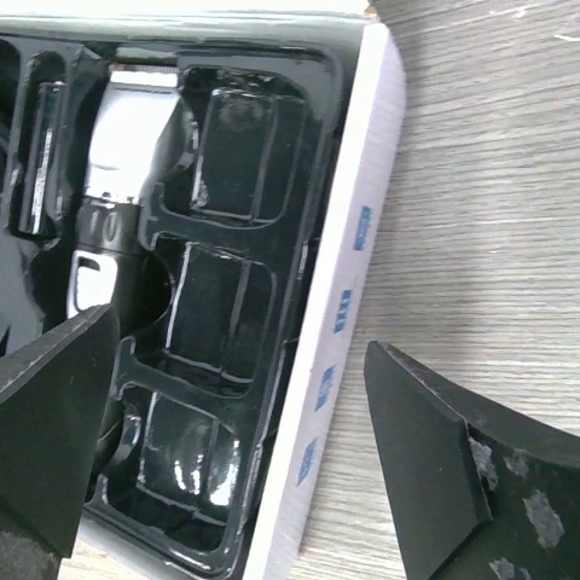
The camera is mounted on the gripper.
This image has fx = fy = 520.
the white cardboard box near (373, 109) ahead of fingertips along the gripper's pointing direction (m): 0.06
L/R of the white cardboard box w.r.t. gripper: right
